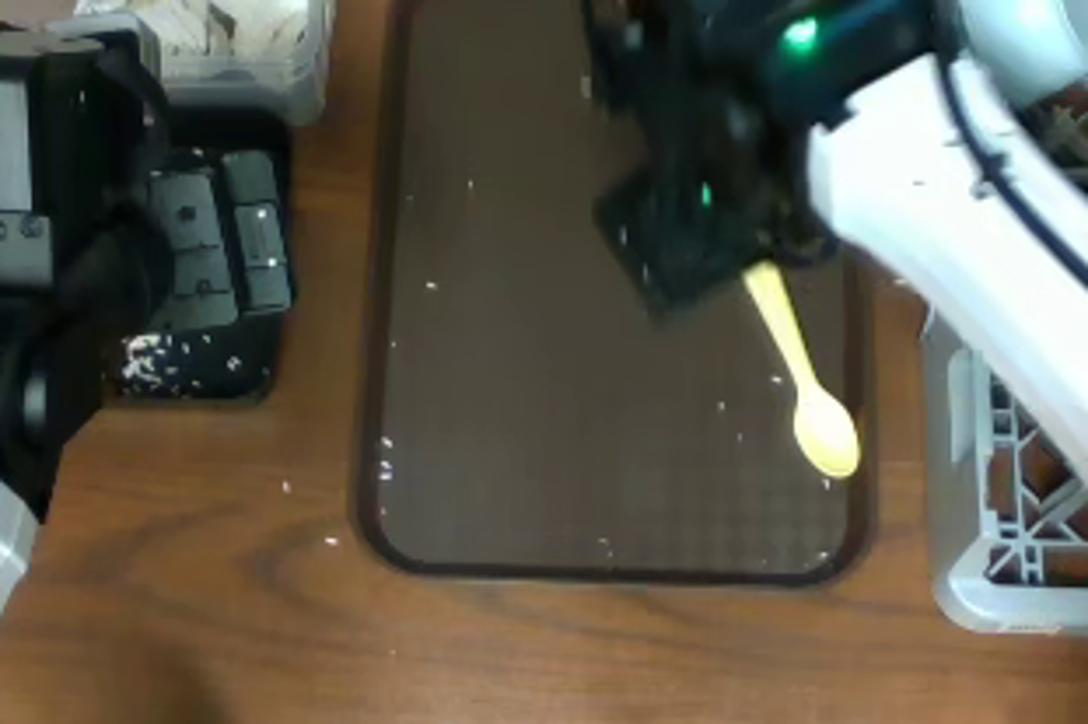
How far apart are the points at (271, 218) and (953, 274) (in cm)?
28.1
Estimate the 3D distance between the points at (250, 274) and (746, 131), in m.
0.220
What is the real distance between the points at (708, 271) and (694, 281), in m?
0.009
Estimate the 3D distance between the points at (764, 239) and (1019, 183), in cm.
21.2
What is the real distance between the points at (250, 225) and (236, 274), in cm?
2.2
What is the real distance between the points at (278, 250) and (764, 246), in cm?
22.8
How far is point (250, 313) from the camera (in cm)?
67.2
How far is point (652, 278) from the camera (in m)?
0.760
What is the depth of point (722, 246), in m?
0.743
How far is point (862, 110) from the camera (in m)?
0.554
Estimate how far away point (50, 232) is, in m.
0.521
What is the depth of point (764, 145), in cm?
58.6
